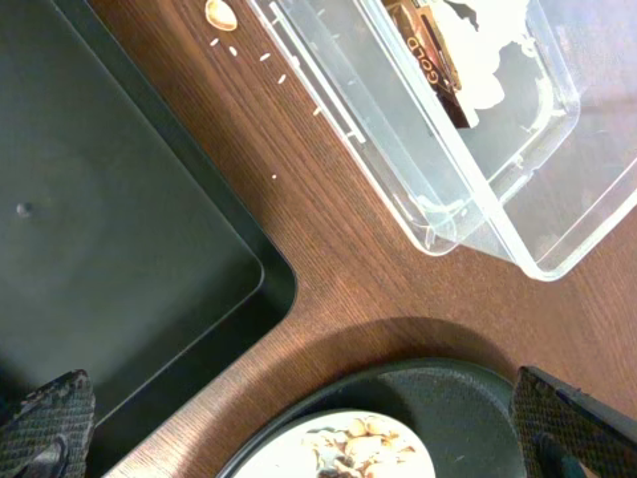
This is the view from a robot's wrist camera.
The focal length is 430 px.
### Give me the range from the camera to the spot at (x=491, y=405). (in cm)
38.3cm

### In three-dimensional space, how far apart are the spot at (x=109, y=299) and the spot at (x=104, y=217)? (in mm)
50mm

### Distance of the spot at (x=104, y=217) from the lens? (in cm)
24.6cm

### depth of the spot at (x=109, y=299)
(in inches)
10.0in

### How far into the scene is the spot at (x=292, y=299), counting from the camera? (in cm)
25.9cm

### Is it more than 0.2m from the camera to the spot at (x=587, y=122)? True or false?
true

